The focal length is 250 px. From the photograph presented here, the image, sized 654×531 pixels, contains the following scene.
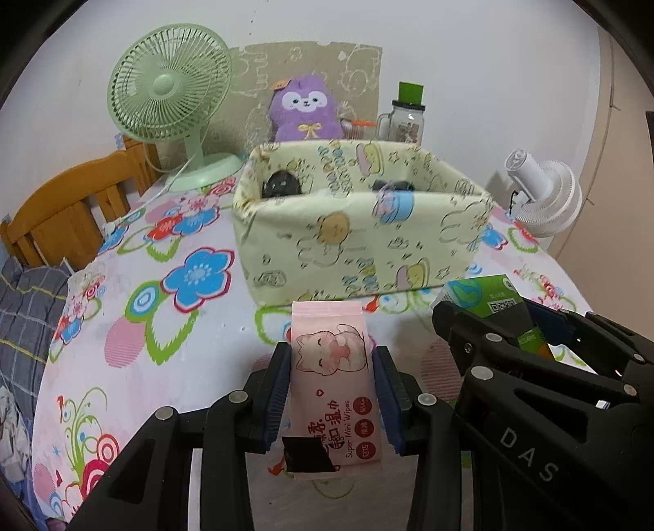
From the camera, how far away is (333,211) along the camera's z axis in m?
0.14

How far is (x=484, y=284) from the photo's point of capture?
0.12 m

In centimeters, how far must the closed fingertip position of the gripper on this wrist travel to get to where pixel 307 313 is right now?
2.3

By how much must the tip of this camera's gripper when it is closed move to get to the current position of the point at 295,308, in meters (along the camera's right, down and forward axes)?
(-0.019, -0.022, 0.006)

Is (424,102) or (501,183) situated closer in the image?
(424,102)

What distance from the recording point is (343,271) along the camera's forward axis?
0.18 meters

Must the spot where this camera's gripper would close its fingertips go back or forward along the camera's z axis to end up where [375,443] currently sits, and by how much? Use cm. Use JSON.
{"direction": "back", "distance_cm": 3.7}

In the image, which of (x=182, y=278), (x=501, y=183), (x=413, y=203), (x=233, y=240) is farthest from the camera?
(x=501, y=183)

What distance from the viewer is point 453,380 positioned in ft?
0.54

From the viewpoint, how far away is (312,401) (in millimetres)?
104

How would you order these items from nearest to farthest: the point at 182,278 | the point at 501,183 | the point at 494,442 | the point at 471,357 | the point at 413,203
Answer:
the point at 494,442 < the point at 471,357 < the point at 413,203 < the point at 182,278 < the point at 501,183

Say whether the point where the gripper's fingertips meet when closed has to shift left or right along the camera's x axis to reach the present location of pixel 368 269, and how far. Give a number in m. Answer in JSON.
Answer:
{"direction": "right", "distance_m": 0.029}

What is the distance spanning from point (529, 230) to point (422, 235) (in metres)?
0.70

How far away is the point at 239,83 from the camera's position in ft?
1.32

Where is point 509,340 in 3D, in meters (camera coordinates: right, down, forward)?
(0.071, 0.022, 0.080)

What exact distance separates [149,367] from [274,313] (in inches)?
4.76

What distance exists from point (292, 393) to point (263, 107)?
59.9cm

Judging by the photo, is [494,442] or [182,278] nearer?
[494,442]

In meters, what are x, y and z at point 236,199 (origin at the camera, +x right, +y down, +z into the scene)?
(-0.058, -0.054, 0.142)

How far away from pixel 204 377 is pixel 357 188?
25.9 centimetres

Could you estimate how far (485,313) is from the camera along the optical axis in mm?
110

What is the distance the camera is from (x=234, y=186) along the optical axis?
395 millimetres

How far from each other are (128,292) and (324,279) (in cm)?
22.5

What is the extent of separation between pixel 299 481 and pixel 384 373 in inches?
3.79

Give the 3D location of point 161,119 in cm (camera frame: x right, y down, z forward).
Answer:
(-26.1, -25.8, 25.9)

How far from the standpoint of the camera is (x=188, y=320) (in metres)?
0.20

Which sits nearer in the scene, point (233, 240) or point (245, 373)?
point (245, 373)
